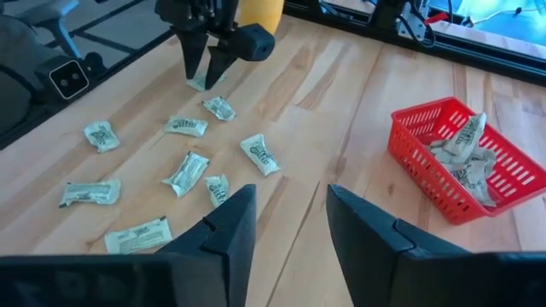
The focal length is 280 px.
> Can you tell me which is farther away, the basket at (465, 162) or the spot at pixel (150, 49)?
The spot at pixel (150, 49)
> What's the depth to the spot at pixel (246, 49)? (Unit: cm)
34.9 cm
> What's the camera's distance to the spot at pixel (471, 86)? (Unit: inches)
19.4 in
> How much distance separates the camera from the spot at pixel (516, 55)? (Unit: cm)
54.0 cm
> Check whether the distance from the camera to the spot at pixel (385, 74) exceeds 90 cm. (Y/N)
N
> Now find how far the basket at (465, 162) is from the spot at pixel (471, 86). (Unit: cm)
24.9 cm
